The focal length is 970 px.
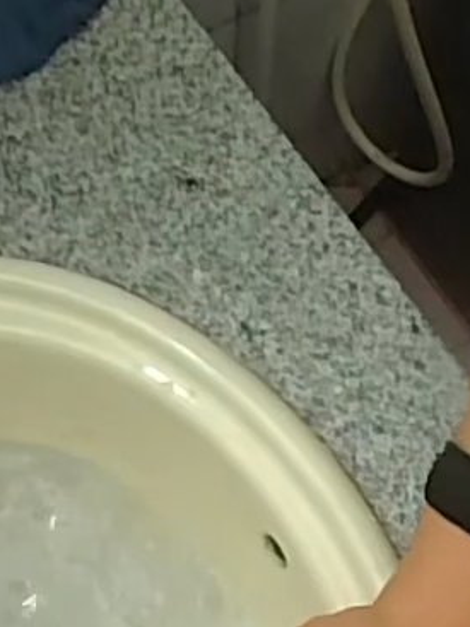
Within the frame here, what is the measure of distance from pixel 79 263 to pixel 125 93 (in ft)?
0.38

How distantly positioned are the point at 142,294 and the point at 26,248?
2.88 inches

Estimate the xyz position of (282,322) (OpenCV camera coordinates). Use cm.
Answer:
(2.7, 0.6, 54.8)

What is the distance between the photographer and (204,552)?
55.9cm

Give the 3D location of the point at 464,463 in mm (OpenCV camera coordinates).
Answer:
(91, 60, 383)

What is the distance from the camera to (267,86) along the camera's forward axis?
1.24 meters

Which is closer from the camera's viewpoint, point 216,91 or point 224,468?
point 224,468

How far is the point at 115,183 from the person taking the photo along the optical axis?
582 mm

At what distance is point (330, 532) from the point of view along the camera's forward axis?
49.3 centimetres

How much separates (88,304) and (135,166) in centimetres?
9.6

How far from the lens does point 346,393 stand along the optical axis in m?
0.53

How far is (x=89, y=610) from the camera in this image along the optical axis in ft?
1.82

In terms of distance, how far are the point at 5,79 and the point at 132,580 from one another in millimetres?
310

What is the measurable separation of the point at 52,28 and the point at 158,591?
34.5cm

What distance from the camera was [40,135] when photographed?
59.3 cm

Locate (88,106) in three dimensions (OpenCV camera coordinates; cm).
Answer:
(-8.9, -12.4, 60.2)

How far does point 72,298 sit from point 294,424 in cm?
14.1

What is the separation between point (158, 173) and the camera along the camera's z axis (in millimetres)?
584

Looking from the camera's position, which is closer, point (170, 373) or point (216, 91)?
point (170, 373)

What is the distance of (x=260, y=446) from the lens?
0.51 meters
